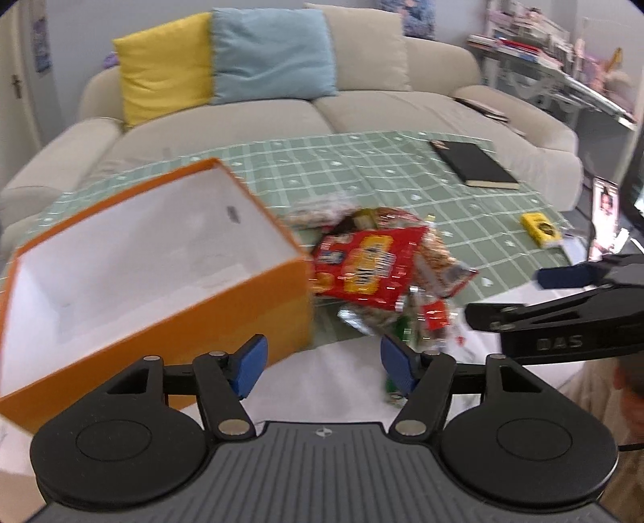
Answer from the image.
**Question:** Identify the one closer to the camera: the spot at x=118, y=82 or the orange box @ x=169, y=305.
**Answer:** the orange box @ x=169, y=305

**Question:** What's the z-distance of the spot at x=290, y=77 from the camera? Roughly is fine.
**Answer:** 0.86 meters

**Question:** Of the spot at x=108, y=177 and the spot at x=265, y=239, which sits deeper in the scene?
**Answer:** the spot at x=108, y=177

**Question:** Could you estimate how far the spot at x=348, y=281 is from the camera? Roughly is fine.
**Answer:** 0.26 meters

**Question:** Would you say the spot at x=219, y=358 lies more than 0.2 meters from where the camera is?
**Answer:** no

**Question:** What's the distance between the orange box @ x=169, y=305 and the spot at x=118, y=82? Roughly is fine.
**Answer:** 1.16 meters

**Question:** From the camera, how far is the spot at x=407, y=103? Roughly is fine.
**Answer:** 0.86 meters

